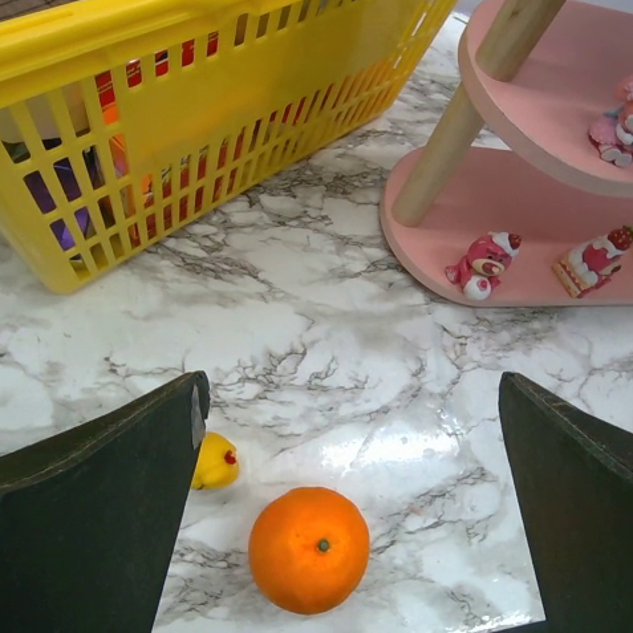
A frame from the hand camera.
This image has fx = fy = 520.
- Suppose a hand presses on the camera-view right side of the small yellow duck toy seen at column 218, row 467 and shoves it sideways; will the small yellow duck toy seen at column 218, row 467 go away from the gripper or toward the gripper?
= away from the gripper
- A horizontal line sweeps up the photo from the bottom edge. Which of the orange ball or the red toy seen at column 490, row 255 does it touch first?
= the orange ball
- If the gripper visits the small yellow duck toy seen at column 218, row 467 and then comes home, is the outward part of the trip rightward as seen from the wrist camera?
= no
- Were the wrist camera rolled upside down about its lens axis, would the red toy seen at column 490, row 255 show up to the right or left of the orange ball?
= left
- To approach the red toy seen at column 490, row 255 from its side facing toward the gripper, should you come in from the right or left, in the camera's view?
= left
